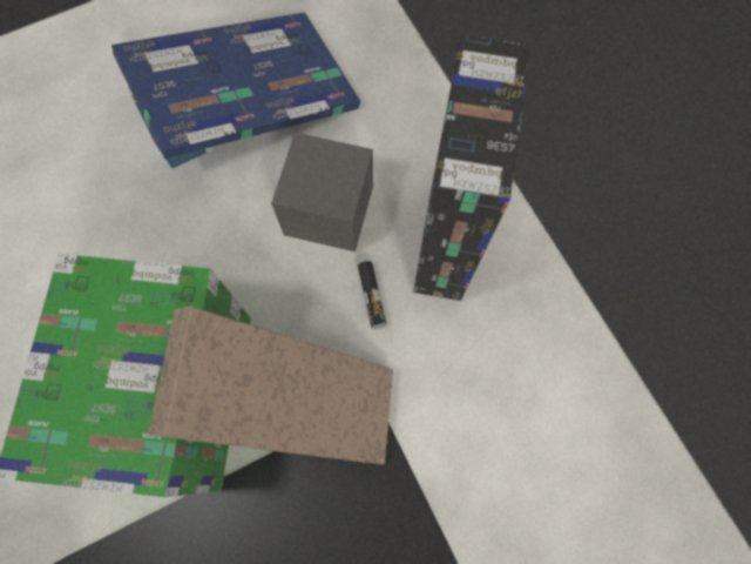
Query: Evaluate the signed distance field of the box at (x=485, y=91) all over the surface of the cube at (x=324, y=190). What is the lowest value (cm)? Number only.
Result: 4.0
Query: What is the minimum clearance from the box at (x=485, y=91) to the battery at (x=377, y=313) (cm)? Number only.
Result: 2.2
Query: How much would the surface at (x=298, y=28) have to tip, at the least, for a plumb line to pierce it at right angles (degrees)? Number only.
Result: 18
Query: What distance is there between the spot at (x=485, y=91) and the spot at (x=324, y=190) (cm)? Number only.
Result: 12.9
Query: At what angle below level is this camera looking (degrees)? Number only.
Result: 72
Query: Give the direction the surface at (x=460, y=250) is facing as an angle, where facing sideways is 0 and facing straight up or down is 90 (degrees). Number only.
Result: 0
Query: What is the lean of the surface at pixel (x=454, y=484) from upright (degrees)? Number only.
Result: 90
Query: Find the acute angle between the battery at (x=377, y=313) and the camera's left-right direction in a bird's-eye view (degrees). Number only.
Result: 78
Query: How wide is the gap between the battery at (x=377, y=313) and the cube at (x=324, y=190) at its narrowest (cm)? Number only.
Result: 1.1
